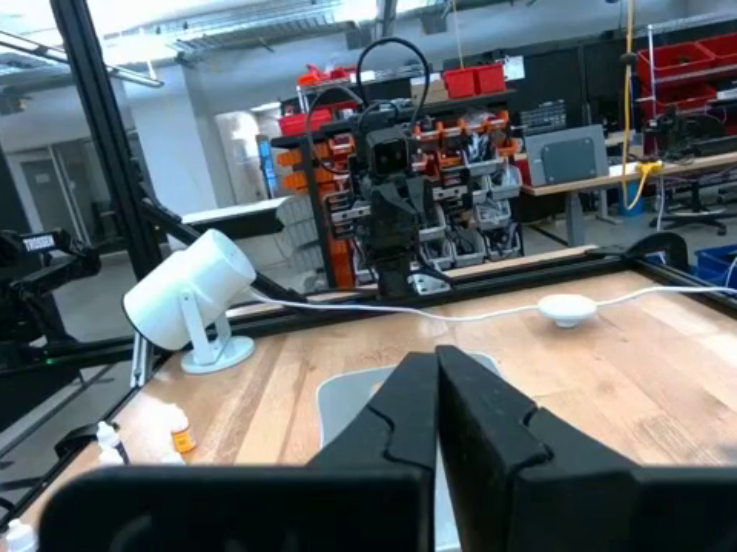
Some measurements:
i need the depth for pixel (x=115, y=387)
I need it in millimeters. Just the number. 2873
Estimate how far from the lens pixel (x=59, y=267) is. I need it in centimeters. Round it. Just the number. 91
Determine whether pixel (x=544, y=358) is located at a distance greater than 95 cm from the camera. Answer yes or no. No
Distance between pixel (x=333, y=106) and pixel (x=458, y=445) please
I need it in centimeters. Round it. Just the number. 248
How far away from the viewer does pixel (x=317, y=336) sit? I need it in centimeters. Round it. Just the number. 73
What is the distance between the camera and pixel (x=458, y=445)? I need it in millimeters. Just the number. 81
